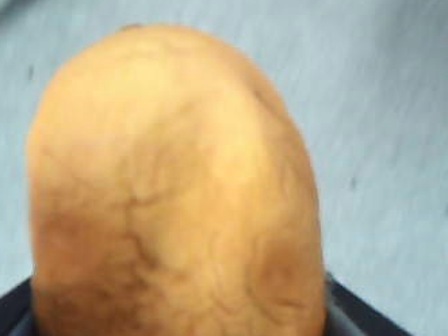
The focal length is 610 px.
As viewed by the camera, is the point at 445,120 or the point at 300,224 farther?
the point at 445,120

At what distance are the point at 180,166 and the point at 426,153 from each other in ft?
0.920

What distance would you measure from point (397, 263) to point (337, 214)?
0.137ft

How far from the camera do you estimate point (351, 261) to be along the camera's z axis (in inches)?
13.67

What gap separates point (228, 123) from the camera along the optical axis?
0.091 meters

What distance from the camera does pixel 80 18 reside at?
355mm

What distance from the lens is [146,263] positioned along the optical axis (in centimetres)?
8.9

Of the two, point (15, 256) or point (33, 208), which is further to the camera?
point (15, 256)

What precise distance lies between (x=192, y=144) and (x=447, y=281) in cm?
29.1

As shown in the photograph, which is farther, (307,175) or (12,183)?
(12,183)

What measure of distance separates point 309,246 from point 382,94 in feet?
0.856

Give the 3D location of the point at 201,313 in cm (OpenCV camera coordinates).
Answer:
(-0.3, 2.2, 9.1)

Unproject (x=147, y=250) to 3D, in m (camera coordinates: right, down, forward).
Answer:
(-0.011, 0.012, 0.089)

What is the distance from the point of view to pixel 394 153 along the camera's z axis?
34.5cm

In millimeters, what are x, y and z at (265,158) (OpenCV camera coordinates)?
(6, -1, 93)

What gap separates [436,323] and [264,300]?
0.281 m

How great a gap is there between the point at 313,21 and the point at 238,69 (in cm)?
26.0

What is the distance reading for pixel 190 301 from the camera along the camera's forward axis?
0.296 ft

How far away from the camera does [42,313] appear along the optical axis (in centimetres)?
10.1

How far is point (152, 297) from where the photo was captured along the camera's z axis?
90 millimetres

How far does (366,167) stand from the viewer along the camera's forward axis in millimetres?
346
